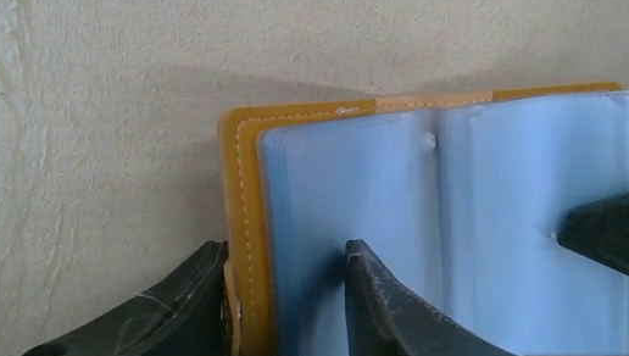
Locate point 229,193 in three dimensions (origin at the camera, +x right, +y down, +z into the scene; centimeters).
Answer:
(-2.3, 0.4, 14.5)

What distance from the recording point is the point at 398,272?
167 millimetres

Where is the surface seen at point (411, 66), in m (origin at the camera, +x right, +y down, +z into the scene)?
(0.031, -0.036, 0.167)

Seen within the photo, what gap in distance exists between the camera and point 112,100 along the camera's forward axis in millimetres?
138

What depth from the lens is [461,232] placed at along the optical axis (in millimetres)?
170

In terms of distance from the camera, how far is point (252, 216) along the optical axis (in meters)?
0.145

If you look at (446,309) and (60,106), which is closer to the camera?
(60,106)

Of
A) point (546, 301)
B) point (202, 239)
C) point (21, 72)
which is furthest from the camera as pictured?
point (546, 301)

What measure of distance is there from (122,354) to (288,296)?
0.081 metres

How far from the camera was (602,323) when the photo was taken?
0.614 feet

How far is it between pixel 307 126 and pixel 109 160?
55mm

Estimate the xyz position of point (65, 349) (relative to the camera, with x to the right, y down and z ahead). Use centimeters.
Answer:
(-3.4, 2.4, 7.2)

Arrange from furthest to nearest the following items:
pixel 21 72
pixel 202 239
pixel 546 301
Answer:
pixel 546 301
pixel 202 239
pixel 21 72

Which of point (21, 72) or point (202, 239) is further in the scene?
point (202, 239)

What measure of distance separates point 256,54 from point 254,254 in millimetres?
57

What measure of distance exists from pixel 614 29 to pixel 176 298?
7.37 inches

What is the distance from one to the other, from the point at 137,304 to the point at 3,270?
6.2 centimetres

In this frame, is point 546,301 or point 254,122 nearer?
point 254,122

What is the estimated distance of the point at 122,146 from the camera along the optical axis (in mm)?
141

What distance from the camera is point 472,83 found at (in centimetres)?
17.6

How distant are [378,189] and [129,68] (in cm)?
7.9

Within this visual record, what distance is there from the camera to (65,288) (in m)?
0.140

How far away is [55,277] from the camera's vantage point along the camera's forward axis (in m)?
0.139
